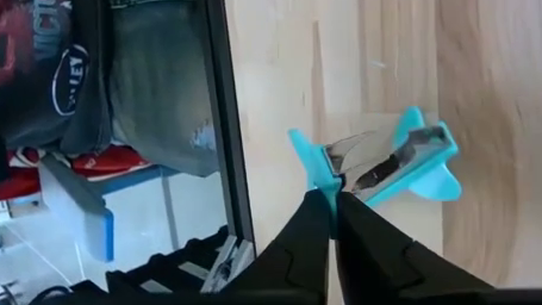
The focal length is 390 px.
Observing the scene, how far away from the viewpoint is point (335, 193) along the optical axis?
0.10m

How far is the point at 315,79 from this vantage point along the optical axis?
0.515ft

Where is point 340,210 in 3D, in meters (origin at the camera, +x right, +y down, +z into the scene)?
(0.017, 0.014, 0.094)

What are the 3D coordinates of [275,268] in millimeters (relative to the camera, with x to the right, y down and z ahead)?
(1, 19, 65)

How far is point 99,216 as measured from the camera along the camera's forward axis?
22.62 inches

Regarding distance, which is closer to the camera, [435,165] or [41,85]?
[435,165]

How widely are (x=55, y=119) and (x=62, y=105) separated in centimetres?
2.7

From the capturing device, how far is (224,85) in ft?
0.65

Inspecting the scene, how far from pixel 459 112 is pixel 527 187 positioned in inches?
1.18

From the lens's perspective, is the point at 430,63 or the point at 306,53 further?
the point at 306,53

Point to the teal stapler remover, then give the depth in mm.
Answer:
[399, 167], 118 mm

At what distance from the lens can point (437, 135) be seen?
114 millimetres

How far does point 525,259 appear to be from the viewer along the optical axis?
11.3cm

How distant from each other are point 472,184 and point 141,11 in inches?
19.83

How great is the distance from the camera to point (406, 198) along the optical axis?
0.14 meters

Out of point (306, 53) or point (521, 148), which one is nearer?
point (521, 148)

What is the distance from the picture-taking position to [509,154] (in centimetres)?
11.1

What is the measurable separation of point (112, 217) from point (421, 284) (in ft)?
1.93
